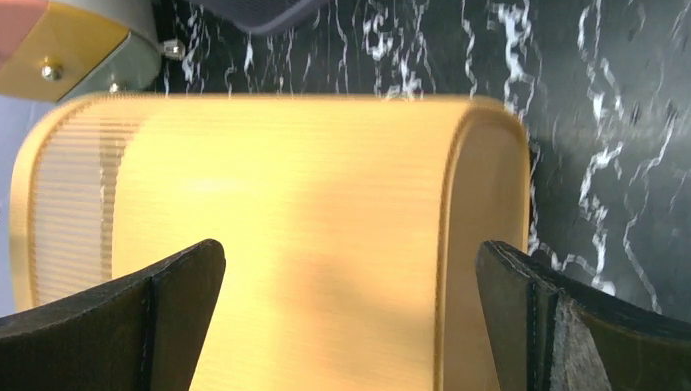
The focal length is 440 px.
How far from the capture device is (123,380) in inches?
3.54

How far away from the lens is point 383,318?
0.584ft

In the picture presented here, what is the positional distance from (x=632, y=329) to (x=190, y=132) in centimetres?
22.7

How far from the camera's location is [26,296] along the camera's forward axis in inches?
11.81

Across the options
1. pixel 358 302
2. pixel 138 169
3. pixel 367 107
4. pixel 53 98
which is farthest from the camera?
pixel 53 98

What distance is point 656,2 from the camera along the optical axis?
0.28 metres

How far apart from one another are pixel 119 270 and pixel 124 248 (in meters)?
0.01

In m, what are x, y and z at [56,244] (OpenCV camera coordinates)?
(-0.186, 0.032, 0.290)

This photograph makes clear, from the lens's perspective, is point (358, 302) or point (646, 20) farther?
point (646, 20)

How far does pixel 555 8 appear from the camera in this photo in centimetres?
32.5

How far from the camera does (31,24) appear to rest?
465 mm

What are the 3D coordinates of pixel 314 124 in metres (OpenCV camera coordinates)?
(-0.015, -0.034, 0.211)

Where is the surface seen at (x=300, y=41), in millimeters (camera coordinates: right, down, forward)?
(-49, -171, 487)

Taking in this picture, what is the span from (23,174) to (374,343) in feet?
0.89

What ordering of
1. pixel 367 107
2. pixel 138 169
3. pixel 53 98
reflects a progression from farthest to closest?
pixel 53 98
pixel 138 169
pixel 367 107

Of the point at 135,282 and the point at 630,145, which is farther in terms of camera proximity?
the point at 630,145

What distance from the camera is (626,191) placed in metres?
0.29

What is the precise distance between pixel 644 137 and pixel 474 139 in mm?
181

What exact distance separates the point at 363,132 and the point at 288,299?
8.3cm

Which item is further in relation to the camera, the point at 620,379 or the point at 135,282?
the point at 135,282

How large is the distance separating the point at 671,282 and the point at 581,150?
0.358ft

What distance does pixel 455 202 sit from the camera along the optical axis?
0.581 feet

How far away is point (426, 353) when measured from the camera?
0.17m
